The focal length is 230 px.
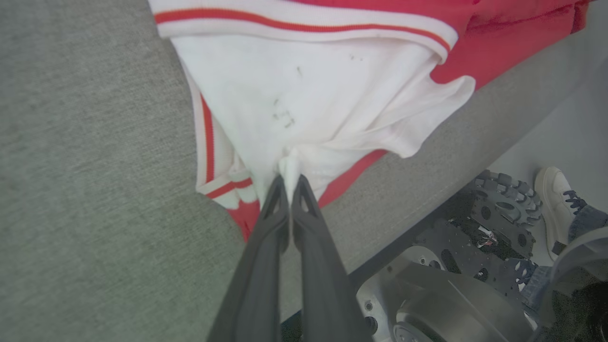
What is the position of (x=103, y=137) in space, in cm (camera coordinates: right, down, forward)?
(-9.3, -1.1, 10.6)

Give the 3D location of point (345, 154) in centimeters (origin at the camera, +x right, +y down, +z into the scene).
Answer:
(2.4, -0.4, 13.2)

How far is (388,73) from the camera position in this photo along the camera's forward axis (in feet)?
0.439

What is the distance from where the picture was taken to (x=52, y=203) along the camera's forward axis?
3.83 inches

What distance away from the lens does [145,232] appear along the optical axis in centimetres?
11.0

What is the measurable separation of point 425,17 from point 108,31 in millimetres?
167

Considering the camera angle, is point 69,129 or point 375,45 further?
point 375,45

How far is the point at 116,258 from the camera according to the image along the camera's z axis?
0.106 meters

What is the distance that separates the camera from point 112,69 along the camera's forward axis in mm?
110

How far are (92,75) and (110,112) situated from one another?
0.020 m

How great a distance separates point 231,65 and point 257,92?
0.058 ft

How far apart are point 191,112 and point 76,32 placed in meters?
0.067

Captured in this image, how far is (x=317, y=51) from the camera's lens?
123 millimetres

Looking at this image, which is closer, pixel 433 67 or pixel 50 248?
pixel 50 248

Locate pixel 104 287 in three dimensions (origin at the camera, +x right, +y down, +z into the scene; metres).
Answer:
(-0.094, 0.060, 0.105)

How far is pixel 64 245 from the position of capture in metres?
0.098

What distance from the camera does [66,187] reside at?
0.100 metres

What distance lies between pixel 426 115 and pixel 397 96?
0.081 feet

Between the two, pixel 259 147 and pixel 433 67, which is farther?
pixel 433 67

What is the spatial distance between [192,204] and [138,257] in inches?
1.36

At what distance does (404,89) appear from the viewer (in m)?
0.143
